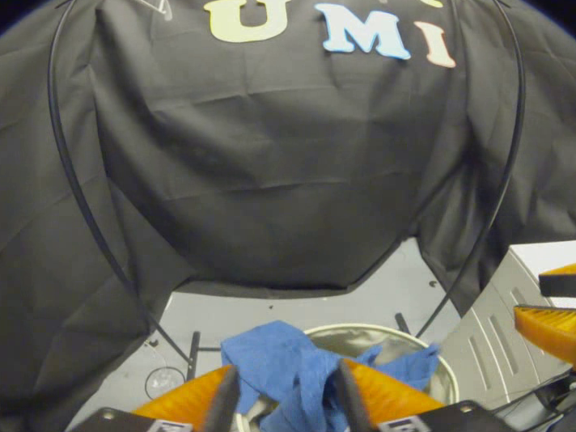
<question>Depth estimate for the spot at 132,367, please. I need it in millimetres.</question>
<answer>About 890 mm</answer>
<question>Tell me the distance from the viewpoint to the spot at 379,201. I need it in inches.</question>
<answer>About 40.9 in</answer>
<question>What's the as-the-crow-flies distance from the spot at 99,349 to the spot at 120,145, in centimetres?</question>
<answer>About 102.2 cm</answer>
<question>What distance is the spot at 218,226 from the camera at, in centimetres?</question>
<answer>About 104.9 cm</answer>
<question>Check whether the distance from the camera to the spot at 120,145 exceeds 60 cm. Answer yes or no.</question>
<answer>Yes</answer>
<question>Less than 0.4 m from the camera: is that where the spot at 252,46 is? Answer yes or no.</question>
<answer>No</answer>
